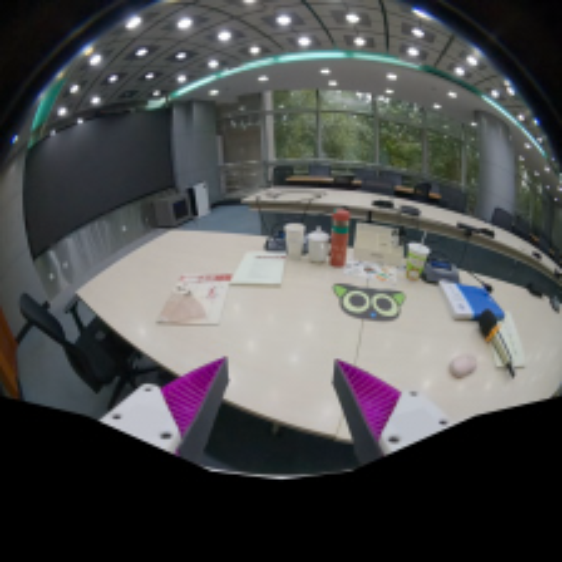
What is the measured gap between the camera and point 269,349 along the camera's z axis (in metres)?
0.515

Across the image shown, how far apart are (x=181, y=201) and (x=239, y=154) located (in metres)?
2.179

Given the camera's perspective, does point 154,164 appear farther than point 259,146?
No

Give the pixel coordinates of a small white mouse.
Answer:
[460, 367]

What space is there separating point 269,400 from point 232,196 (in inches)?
227.06

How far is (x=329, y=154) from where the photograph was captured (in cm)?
448.9

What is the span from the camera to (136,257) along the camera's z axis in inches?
41.22

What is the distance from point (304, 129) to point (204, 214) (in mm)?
3117

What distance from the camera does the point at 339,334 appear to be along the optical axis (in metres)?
0.547

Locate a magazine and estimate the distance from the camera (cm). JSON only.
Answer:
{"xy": [196, 302], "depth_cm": 68.5}

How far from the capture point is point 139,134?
2831 mm

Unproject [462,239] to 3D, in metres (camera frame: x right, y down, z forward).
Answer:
(1.664, -0.373, 1.454)

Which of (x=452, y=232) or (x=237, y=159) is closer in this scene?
(x=452, y=232)

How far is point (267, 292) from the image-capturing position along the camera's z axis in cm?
72.6

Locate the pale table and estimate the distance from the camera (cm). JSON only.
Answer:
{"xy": [277, 327], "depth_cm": 58.2}

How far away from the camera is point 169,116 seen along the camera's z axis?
3.266m

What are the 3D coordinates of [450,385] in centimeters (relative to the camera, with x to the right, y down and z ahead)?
(40.7, 25.3, 35.6)

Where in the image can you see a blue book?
(470, 299)

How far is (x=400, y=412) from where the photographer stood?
7.8cm

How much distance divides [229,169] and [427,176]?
507.8 centimetres

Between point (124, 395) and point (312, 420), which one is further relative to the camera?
point (124, 395)
